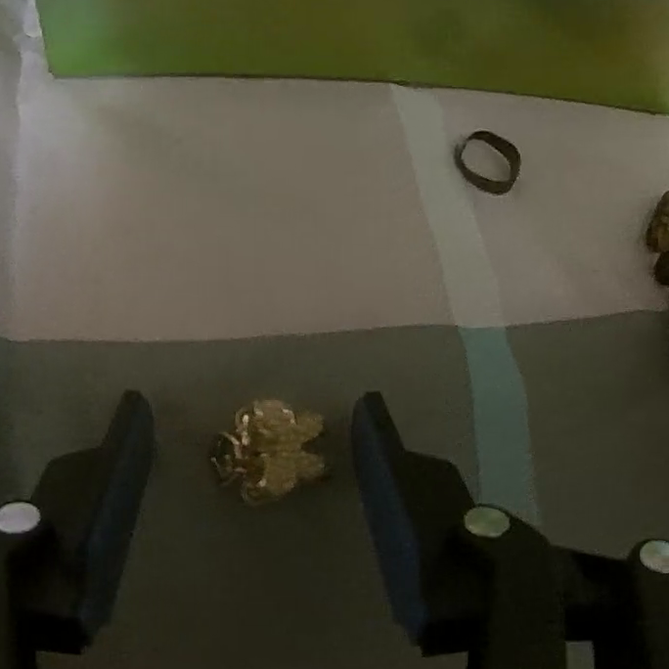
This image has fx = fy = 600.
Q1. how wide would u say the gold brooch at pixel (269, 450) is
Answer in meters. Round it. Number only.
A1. 0.02

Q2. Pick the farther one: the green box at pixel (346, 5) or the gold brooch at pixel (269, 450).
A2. green box

